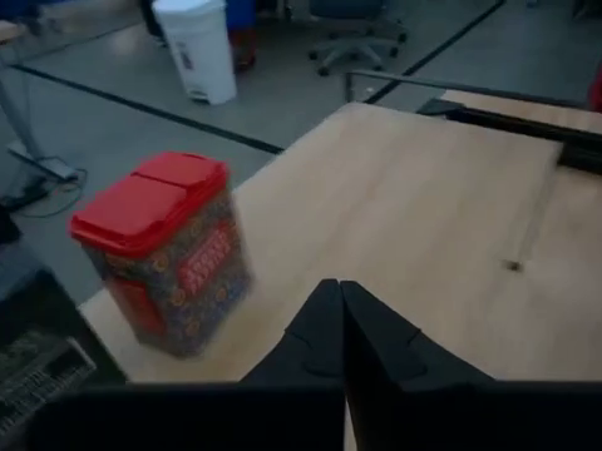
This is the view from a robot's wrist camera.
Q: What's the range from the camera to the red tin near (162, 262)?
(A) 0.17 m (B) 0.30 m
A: A
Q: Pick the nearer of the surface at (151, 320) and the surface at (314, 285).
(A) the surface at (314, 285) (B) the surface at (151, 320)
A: B
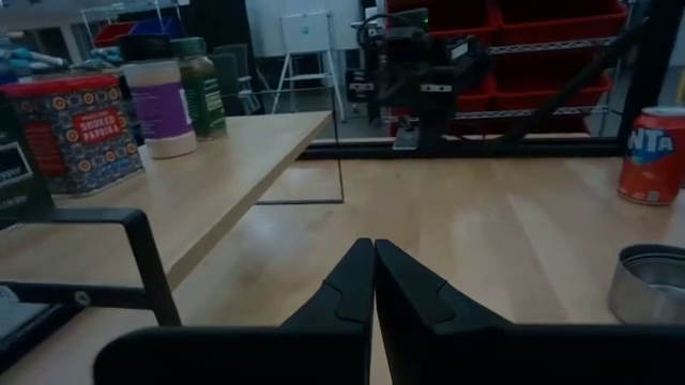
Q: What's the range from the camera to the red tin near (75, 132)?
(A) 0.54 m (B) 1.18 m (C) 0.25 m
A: C
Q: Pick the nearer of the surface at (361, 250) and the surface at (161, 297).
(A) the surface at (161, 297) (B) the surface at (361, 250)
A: B
